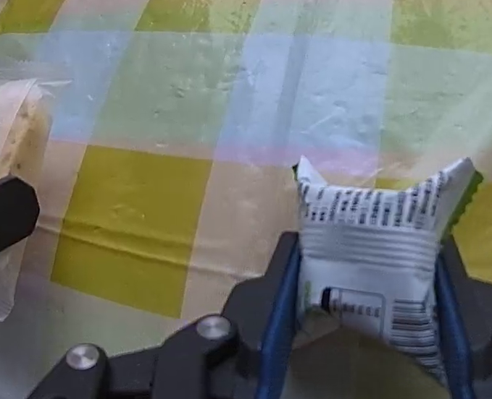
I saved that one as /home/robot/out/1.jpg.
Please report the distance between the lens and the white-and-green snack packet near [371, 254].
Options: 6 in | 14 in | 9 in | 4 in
4 in
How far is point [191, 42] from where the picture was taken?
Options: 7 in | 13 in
7 in
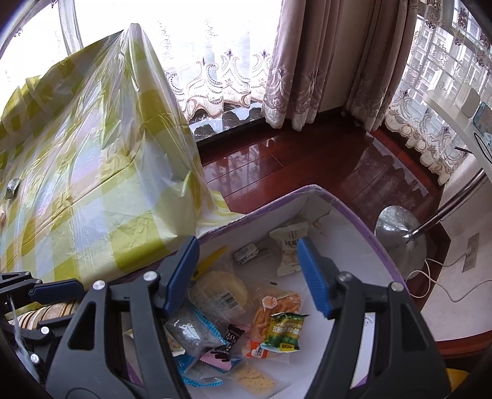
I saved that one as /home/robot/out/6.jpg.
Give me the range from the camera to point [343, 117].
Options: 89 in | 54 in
54 in
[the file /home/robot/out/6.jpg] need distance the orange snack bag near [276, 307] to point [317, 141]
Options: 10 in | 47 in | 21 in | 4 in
47 in
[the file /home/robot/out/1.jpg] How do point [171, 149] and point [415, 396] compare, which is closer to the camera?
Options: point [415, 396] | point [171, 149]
point [415, 396]
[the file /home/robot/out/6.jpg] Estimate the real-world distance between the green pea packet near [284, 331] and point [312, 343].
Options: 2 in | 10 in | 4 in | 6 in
4 in
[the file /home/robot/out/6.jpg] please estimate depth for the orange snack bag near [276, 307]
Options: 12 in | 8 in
8 in
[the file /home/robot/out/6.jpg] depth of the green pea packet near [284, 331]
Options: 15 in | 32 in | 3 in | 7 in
7 in
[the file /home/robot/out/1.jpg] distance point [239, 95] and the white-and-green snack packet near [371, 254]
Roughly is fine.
4 in
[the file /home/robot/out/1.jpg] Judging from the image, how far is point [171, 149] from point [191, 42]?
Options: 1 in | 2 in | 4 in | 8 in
2 in
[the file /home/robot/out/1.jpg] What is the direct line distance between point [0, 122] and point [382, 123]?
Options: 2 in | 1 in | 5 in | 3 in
5 in
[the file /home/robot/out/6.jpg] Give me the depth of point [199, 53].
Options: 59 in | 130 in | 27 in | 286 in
27 in
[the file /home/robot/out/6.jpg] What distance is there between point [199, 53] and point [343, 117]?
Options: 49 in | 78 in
49 in
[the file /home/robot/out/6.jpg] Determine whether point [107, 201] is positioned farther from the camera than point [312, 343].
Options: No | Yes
No
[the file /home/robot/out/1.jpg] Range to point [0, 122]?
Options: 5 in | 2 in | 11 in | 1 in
5 in
